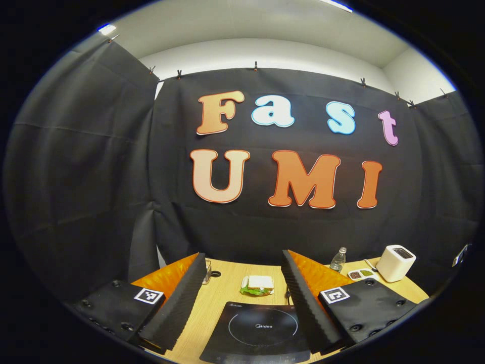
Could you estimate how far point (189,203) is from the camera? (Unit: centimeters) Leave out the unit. 88.4
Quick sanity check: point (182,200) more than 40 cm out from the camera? Yes.
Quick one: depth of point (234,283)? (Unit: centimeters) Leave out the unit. 56.7
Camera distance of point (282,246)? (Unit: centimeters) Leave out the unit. 80.0
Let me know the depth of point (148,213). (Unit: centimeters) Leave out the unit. 78.5
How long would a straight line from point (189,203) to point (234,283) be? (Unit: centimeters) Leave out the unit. 54.5
